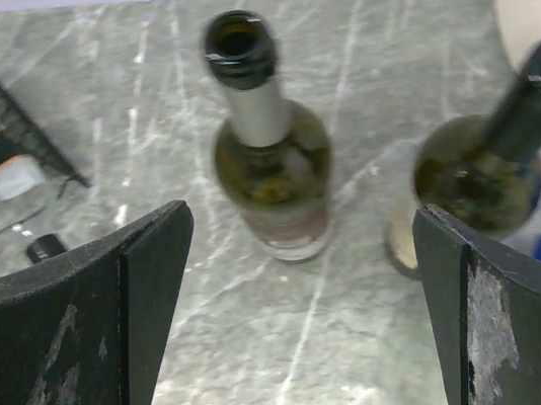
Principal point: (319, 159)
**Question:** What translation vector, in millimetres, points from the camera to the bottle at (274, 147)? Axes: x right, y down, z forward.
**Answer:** -24, -7, 232

